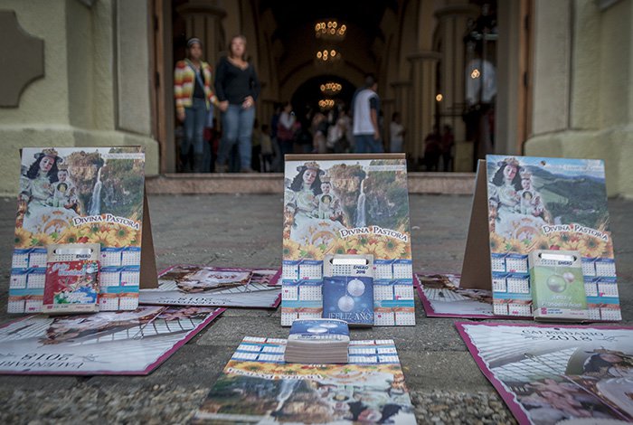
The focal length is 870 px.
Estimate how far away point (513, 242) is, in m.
1.15
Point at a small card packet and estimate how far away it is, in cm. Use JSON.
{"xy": [348, 288], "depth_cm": 109.7}
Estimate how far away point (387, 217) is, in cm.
113.3
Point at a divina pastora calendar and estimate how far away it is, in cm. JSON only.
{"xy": [346, 228], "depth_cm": 113.0}
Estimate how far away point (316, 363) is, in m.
0.96
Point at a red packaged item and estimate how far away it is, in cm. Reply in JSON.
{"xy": [71, 278], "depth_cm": 114.3}
